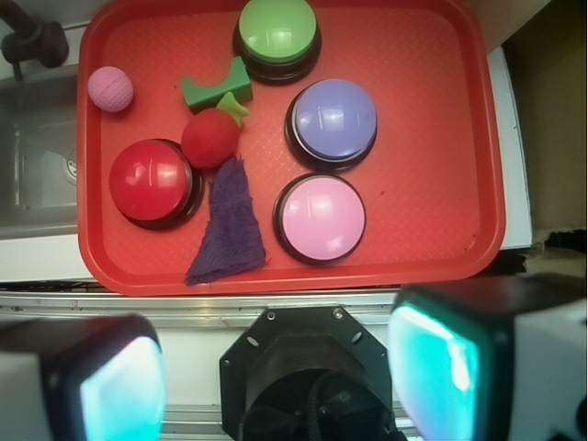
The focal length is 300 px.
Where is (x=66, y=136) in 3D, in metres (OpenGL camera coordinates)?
(-0.212, 0.088, -0.289)

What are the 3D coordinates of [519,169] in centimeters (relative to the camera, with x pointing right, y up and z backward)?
(25.7, 5.9, -30.6)

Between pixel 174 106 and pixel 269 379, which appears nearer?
pixel 269 379

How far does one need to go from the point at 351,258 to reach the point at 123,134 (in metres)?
0.251

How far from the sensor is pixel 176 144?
0.918 feet

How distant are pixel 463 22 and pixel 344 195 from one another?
0.236m

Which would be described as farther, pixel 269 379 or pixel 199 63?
pixel 199 63

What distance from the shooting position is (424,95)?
0.301 m

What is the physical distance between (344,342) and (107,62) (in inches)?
13.99

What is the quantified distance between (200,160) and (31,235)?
0.627 feet

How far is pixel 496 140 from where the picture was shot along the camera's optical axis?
0.288 m

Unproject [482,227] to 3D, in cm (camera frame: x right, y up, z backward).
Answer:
(20.4, -0.2, -29.4)

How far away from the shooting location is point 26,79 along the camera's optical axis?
0.953 ft

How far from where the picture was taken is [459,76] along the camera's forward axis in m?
0.303

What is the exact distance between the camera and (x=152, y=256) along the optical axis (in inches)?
11.16

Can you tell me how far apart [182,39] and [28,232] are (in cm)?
24.7

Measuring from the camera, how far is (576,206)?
0.271 meters

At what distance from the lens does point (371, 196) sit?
293mm

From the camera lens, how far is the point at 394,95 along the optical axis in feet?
0.983

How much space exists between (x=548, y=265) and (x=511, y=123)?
15.5cm
